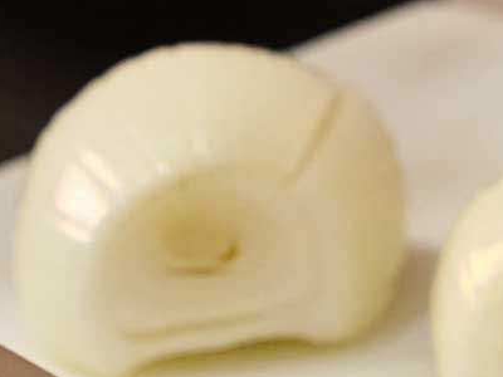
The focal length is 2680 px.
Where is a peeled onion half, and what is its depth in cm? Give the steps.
Location: (208, 210)
Opposite edges: (15, 255), (396, 165)
Apparent size = sqrt((396 - 15)^2 + (255 - 165)^2) = 391 px
Actual size ≈ 8.5 cm
Distance from the camera = focal length * actual size / apparent size = 2680 * 8.5 / 391 = 58.3 cm
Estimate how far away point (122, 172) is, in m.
0.57
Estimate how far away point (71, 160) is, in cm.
57.8
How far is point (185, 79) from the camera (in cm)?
58.0
